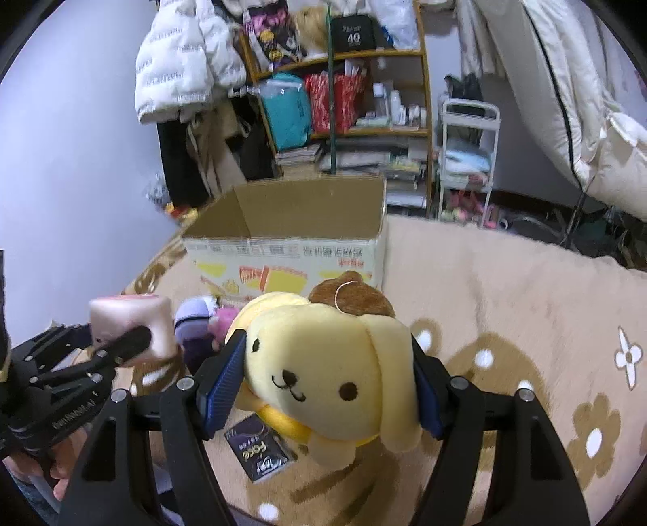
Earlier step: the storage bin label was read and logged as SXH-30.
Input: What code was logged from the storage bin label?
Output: The code logged from the storage bin label was SXH-30.
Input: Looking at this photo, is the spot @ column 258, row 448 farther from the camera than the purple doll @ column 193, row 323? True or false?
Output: false
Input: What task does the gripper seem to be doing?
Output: Picking up a plush toy
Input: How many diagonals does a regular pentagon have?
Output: A regular pentagon has five diagonals.
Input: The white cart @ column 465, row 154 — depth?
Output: 0.713 meters
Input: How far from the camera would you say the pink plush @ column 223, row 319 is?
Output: 0.259 meters
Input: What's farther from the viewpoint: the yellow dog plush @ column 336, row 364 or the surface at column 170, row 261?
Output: the surface at column 170, row 261
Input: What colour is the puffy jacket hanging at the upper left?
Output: White
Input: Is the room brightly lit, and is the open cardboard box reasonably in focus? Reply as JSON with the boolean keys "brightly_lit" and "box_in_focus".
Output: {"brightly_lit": true, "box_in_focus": true}
